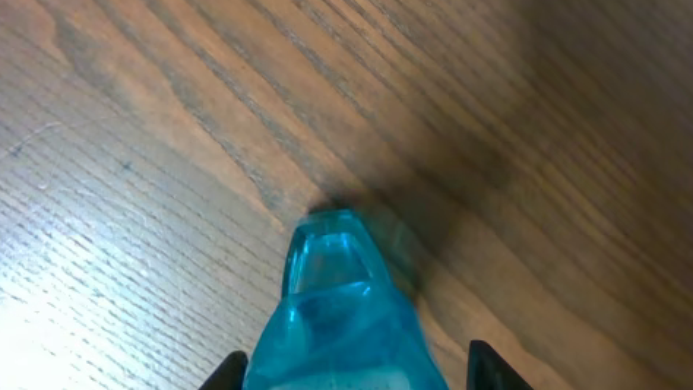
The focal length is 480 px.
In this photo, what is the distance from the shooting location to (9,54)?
0.17m

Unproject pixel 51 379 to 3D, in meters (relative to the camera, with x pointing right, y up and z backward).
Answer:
(-0.116, -0.073, -0.184)

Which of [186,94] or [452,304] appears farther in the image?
[452,304]

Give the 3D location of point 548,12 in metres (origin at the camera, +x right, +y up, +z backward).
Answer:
(0.083, 0.075, -0.197)

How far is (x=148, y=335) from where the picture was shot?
0.615 feet

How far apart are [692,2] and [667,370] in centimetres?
16.8

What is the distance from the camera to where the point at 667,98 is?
8.14 inches

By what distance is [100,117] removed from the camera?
0.588ft

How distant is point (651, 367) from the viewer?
21.9cm

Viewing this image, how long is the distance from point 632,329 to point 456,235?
0.10 m

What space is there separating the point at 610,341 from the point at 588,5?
14.9 centimetres

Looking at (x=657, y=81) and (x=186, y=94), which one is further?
(x=657, y=81)

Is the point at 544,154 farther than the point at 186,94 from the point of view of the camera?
Yes

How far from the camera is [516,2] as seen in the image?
7.65 inches

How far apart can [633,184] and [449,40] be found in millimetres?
105

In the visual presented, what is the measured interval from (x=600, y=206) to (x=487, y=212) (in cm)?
5.3

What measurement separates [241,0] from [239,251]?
0.10 m

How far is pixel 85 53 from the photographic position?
0.18 metres

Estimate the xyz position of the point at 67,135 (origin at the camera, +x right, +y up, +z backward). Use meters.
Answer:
(-0.104, 0.022, -0.178)

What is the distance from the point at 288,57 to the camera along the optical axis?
185 mm

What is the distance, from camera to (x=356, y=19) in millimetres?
187
